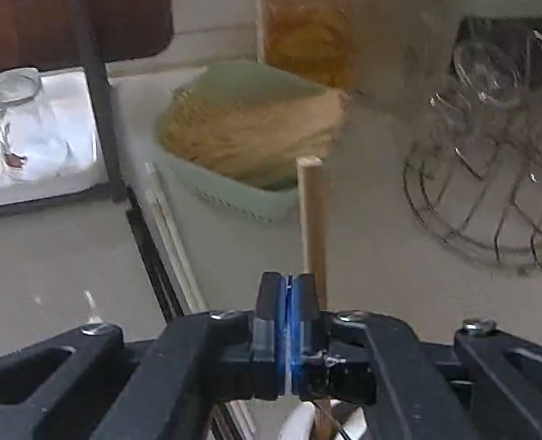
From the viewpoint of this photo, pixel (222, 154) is 45.6 cm away.
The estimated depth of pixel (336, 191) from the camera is 50.7 cm.
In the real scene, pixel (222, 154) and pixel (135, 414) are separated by 39.1 cm, point to point.
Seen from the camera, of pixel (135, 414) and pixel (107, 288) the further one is pixel (107, 288).
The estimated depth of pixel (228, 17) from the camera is 57.5 cm.
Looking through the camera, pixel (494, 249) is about 46.3 cm away.
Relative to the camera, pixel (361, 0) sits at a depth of 49.6 cm.
